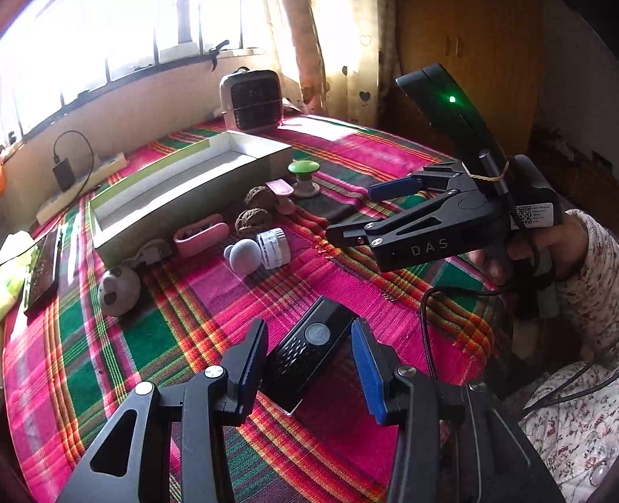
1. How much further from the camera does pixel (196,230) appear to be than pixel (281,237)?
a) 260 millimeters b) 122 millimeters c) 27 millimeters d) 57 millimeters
c)
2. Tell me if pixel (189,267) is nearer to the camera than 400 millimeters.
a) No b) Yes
b)
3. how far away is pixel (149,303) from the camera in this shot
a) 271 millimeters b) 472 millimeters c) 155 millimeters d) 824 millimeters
c)
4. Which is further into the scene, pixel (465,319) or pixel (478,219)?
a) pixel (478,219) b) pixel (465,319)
b)
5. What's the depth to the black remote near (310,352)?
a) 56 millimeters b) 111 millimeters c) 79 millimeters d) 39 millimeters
b)
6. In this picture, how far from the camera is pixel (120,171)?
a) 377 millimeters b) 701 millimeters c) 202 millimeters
a)
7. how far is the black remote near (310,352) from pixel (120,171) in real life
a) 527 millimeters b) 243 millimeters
a)
